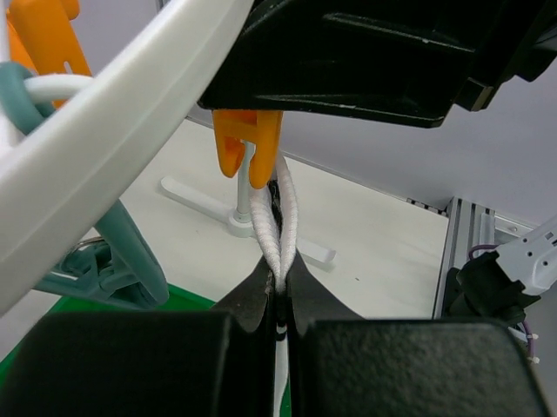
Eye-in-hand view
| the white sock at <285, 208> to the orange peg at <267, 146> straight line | 3.2 cm |
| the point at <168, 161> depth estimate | 73.8 cm |
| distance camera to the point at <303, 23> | 7.8 cm |
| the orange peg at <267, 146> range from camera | 10.8 cm |
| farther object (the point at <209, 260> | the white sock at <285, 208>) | the point at <209, 260> |
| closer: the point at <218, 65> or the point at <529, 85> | the point at <218, 65> |
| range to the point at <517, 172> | 66.4 cm |
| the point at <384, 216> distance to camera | 69.6 cm |
